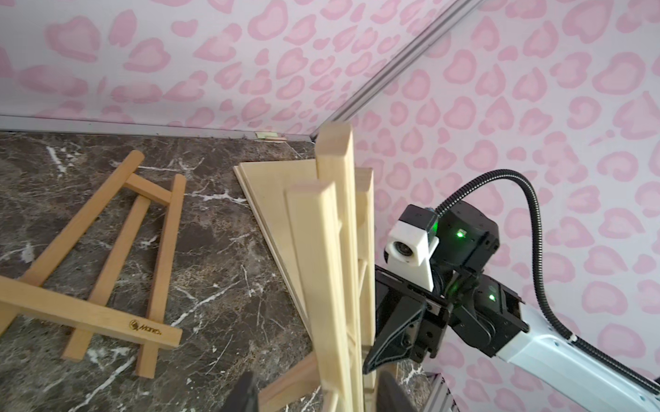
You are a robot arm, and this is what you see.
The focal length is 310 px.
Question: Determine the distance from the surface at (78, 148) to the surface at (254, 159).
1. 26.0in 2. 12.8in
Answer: 2. 12.8in

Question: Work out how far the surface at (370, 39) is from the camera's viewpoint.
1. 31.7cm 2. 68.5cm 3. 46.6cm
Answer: 2. 68.5cm

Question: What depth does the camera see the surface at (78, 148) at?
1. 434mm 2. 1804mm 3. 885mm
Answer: 1. 434mm

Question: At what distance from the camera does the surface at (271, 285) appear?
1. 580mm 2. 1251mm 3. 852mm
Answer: 1. 580mm

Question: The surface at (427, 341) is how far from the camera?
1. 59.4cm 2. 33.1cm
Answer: 2. 33.1cm

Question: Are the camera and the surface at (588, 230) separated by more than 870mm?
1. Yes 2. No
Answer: 2. No

